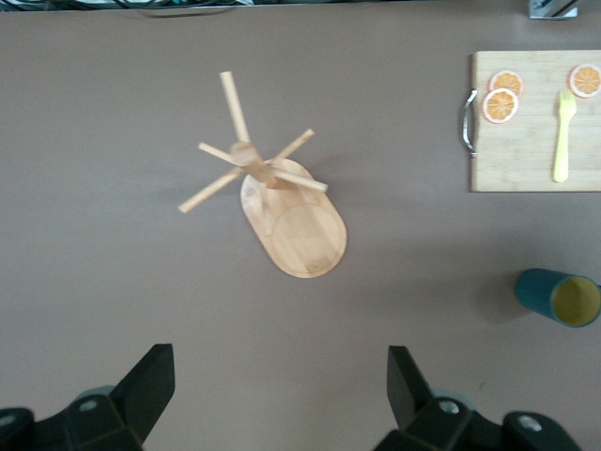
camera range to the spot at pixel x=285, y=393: 26 in.
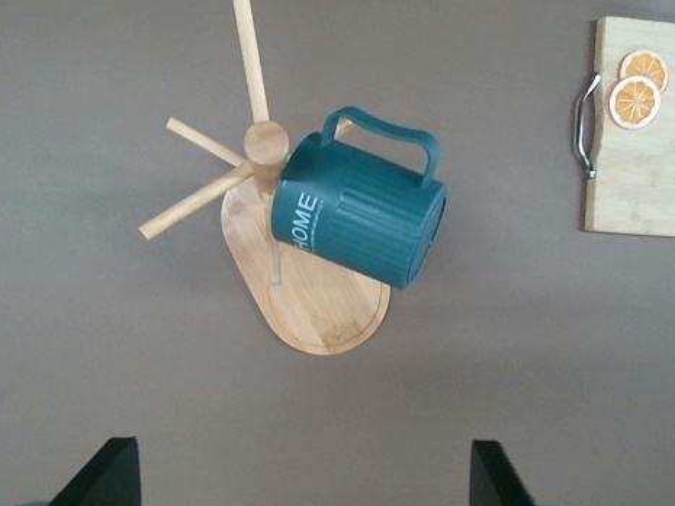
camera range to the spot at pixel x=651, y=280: 25 in.
